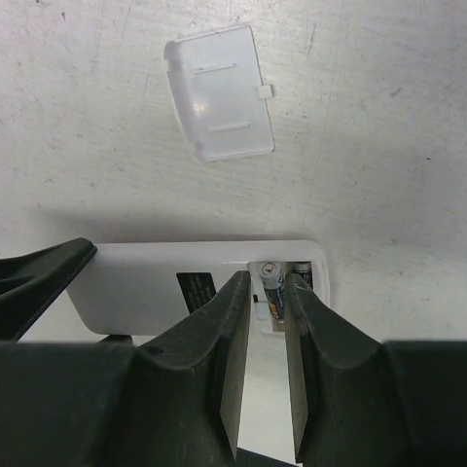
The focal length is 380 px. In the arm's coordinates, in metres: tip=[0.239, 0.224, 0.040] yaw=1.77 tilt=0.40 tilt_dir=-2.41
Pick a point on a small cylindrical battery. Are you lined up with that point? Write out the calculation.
Small cylindrical battery: pixel (271, 277)
Where the gripper would land: (275, 255)
Gap right in the image ≈ -0.001 m
Gap up in the image ≈ -0.008 m
Image right, in the arm's axes = (cos(yaw), sin(yaw)) = (cos(1.77), sin(1.77)) = (-0.198, 0.980)
Image up, in the arm's axes = (-sin(yaw), cos(yaw)) = (-0.980, -0.198)
Move = gap right · image right + gap up · image up = -0.001 · (-0.198, 0.980) + (-0.008) · (-0.980, -0.198) = (0.008, 0.001) m
Target = tip + move = (0.239, 0.224) + (0.008, 0.001) = (0.247, 0.225) m
Distance to move = √(0.008² + 0.001²) = 0.008 m
Lined up (within 0.02 m)? 0.008 < 0.02, so yes
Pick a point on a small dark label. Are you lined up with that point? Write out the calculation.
Small dark label: pixel (196, 284)
Where the gripper would land: (275, 255)
Gap right in the image ≈ -0.037 m
Gap up in the image ≈ -0.019 m
Image right, in the arm's axes = (cos(yaw), sin(yaw)) = (cos(1.77), sin(1.77)) = (-0.198, 0.980)
Image up, in the arm's axes = (-sin(yaw), cos(yaw)) = (-0.980, -0.198)
Move = gap right · image right + gap up · image up = -0.037 · (-0.198, 0.980) + (-0.019) · (-0.980, -0.198) = (0.026, -0.032) m
Target = tip + move = (0.239, 0.224) + (0.026, -0.032) = (0.265, 0.192) m
Distance to move = √(0.026² + (-0.032)²) = 0.041 m
Lined up (within 0.02 m)? 0.041 ≥ 0.02, so no
